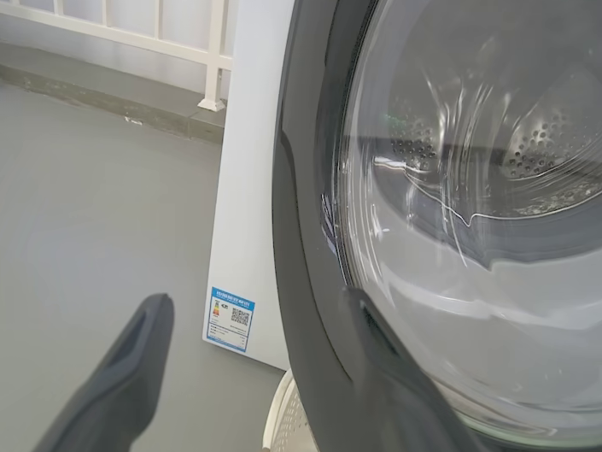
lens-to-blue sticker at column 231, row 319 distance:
572mm.
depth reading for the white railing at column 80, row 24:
1151mm.
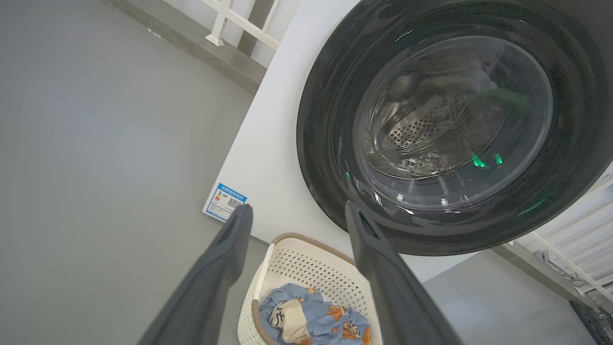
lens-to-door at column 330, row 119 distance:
333mm.
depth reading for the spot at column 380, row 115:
383mm.
